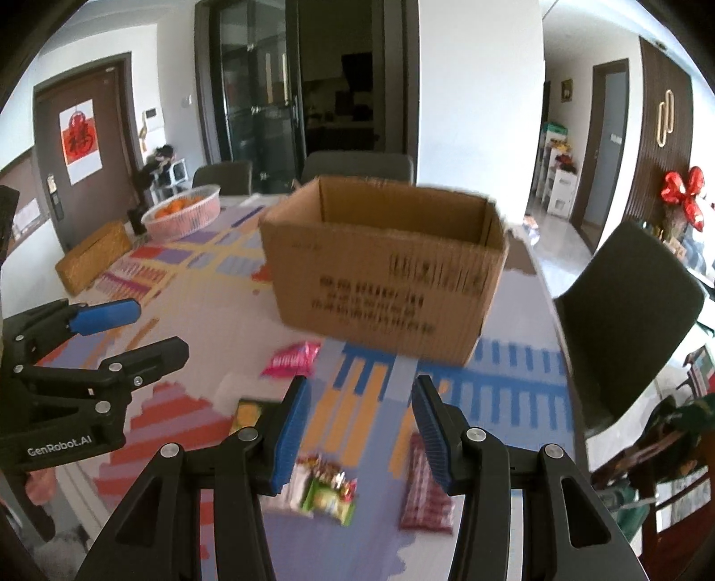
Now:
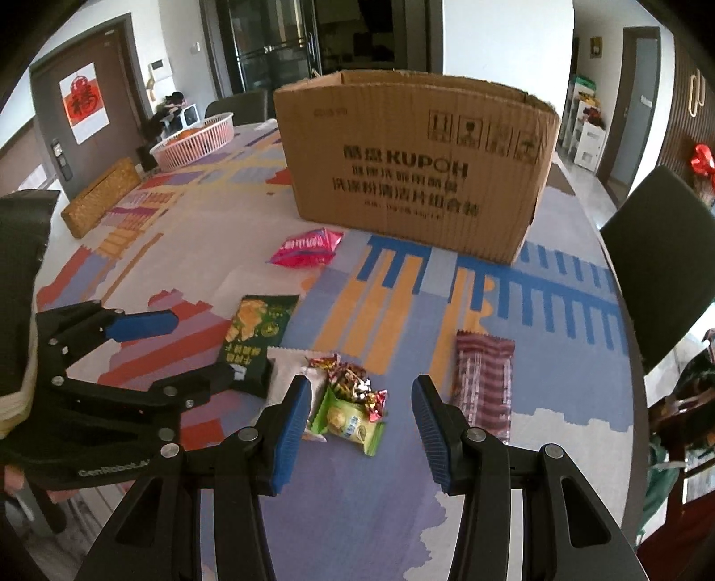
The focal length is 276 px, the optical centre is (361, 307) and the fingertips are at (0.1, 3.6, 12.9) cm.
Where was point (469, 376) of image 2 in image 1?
[420, 468]
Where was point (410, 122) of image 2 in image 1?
[374, 262]
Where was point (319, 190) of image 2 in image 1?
[299, 305]
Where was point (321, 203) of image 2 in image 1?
[301, 315]
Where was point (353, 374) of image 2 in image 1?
[331, 469]
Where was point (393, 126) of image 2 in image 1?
[361, 264]
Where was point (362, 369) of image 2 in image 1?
[338, 465]
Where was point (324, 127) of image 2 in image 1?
[301, 257]
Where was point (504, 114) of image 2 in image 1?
[454, 258]
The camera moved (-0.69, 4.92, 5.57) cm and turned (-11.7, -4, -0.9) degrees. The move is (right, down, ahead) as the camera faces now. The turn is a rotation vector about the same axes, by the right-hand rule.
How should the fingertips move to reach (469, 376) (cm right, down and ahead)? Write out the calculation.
Match in image 1: (420, 468)
Lens distortion: large, but it mostly cancels out here
With the camera's turn undone = (420, 468) rotated by (11.7, 4, 0.9) degrees = (432, 402)
Shift in x = 432 - 469 = -37 px
Pixels from centre = 432 - 361 = 71 px
Depth = (focal length × move right - pixels from centre × move ahead) / shift = (276 × (-0.69) - 71 × 5.57) / (-37) = (-190.44 - 395.47) / (-37) = -585.91 / (-37) = 15.8 cm
Right of the camera ≈ 6.7 cm
Down from the camera ≈ 4.2 cm
Offset = (right, down, depth) - fingertips = (6.7, 4.2, 15.8) - (0.1, 3.6, 12.9) = (6.6, 0.6, 2.9) cm
Between the fingers? no
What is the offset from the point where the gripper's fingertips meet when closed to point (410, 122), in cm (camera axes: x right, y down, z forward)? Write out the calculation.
Match in image 1: (374, 262)
Lens distortion: too large to triangulate
Depth by eye ≈ 16.4 cm
Right of the camera ≈ 3.5 cm
Down from the camera ≈ -13.4 cm
Offset = (right, down, depth) - fingertips = (3.5, -13.4, 16.4) - (0.1, 3.6, 12.9) = (3.4, -17.0, 3.5) cm
Between the fingers? no
